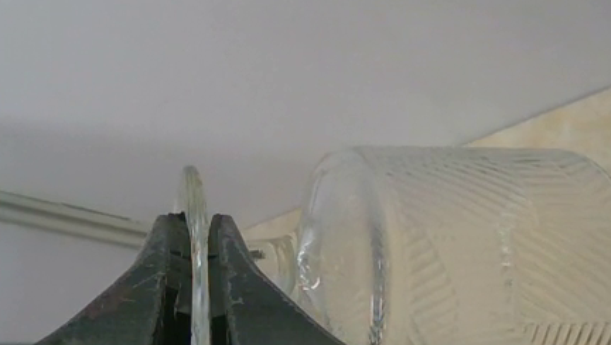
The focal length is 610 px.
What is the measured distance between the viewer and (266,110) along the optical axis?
53.1 cm

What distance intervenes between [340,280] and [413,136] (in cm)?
43.3

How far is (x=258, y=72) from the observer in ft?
1.562

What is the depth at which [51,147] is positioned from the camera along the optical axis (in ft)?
1.948

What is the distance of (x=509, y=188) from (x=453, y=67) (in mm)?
323

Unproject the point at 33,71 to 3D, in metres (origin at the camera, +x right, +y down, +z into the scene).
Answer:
(-0.219, -0.081, 0.463)

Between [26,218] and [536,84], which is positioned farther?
[26,218]

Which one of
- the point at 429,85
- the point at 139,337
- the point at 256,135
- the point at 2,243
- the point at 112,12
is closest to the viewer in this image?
the point at 139,337

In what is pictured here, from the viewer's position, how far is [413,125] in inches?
21.88

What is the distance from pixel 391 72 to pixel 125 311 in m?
0.415

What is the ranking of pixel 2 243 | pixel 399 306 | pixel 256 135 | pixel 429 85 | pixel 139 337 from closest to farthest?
pixel 139 337
pixel 399 306
pixel 429 85
pixel 256 135
pixel 2 243

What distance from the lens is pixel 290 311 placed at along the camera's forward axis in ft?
0.295

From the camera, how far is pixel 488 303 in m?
0.150

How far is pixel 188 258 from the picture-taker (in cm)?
11.2

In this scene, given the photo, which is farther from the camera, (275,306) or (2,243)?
(2,243)

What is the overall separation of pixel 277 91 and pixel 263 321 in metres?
0.426

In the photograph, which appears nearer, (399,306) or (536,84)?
(399,306)

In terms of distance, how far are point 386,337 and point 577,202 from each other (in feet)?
0.202

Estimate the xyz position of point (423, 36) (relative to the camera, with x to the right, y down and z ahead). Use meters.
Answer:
(0.080, -0.095, 0.435)

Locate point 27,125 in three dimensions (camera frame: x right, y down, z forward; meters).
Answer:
(-0.264, -0.044, 0.549)

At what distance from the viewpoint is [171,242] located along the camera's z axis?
0.117m

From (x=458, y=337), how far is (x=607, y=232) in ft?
0.157

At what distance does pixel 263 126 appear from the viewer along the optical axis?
561 millimetres
